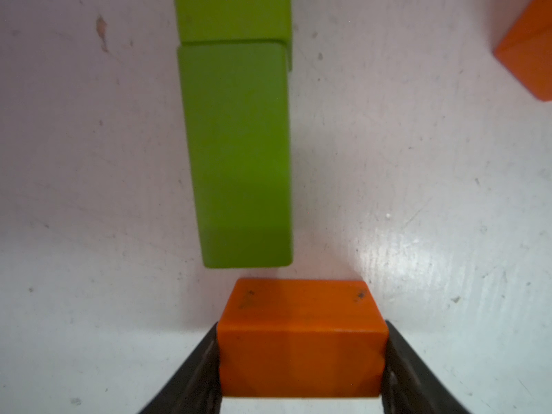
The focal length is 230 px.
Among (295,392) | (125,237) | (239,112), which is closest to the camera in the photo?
(239,112)

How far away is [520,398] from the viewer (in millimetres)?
113

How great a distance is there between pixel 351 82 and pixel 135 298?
130mm

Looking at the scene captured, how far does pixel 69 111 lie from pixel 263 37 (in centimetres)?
8.6

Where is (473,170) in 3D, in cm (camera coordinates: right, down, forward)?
(8.2, -1.4, 8.8)

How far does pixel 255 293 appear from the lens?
0.322 ft

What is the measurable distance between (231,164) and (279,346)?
0.198 feet

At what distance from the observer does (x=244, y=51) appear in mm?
61

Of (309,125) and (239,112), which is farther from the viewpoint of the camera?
(309,125)

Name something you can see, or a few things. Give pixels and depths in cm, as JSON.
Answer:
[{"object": "dark green block", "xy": [235, 154], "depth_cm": 6.8}, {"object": "held orange block", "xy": [300, 308], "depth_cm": 8.9}]

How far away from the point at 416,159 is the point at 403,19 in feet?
0.16

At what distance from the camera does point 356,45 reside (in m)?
0.08

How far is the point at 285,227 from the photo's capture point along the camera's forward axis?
0.235 ft

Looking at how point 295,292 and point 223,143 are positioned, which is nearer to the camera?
point 223,143

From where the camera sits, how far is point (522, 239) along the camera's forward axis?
0.09 meters

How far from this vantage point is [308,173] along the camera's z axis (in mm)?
95

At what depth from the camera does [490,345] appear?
107 mm

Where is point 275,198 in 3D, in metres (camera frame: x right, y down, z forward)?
(0.000, -0.002, 0.070)
